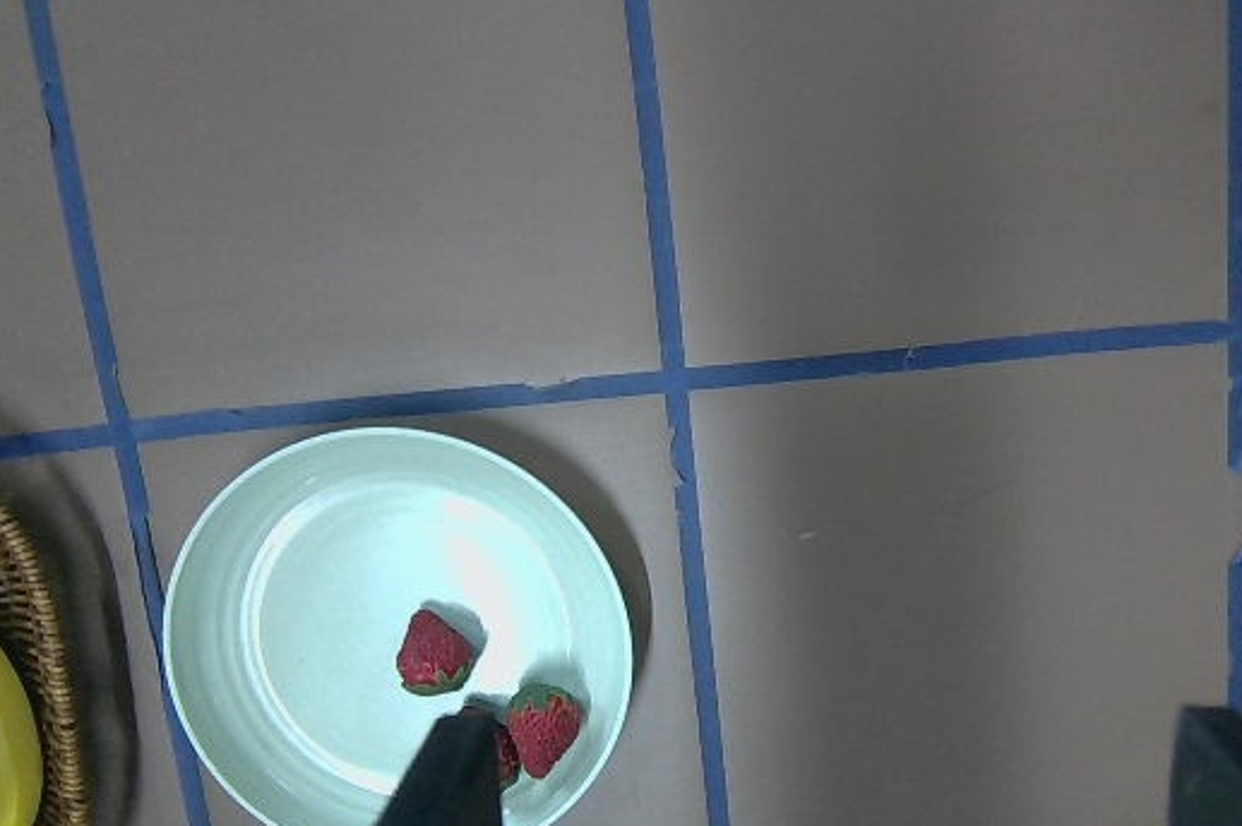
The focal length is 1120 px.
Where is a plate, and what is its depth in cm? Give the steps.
Pixel: (299, 615)
Edges: (164, 638), (633, 638)
Size in the image = 633 - 164 = 469 px
Actual size ~ 19.8 cm
Distance from the camera = focal length * actual size / size in the image = 1120 * 19.8 / 469 = 47.3 cm
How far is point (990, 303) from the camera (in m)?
0.47
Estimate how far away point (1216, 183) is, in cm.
46.0
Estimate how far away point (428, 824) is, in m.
0.12
